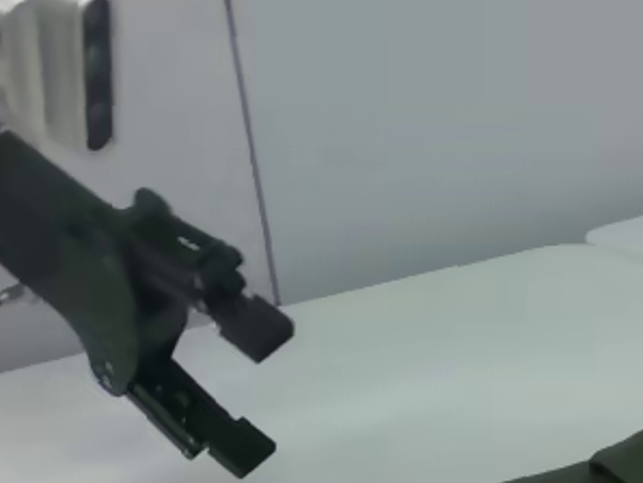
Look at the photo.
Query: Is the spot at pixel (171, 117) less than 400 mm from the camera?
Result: no
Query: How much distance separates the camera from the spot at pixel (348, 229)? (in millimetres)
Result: approx. 924 mm
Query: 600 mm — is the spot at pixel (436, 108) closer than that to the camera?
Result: no
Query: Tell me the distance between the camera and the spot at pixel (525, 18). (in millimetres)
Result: approx. 944 mm
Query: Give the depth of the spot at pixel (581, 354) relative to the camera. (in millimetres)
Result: approx. 693 mm
